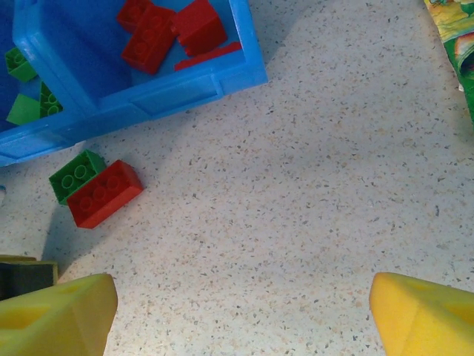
> If a person described the red lego at (111,189) as being to the left of the green brick at (25,109) here, did they make an error?
Yes.
> To bring the green lego at (87,163) to the middle of the view, should the image content be dragged left or right?
Right.
> If the robot finishes with the red lego at (111,189) and moves on to the green brick at (25,109), is its sideways motion in the image to the left or right?
Left.
